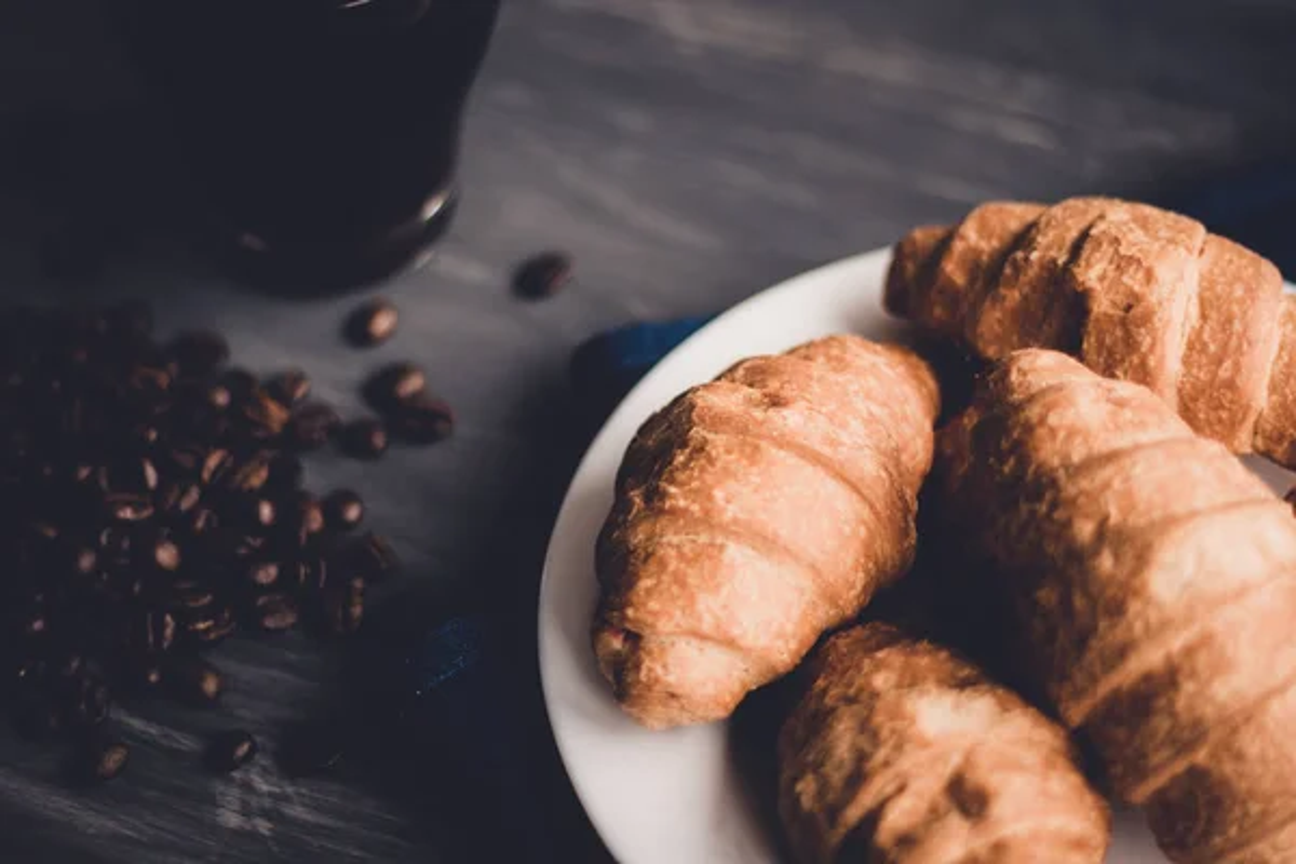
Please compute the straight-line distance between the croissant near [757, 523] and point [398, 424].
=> Approximately 150 mm.
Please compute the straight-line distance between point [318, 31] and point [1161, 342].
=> Approximately 186 mm.
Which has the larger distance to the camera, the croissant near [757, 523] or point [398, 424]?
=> Point [398, 424].
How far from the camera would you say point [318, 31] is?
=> Approximately 442 mm.
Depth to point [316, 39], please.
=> Approximately 443 mm.
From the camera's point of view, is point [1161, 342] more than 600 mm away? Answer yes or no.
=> No.
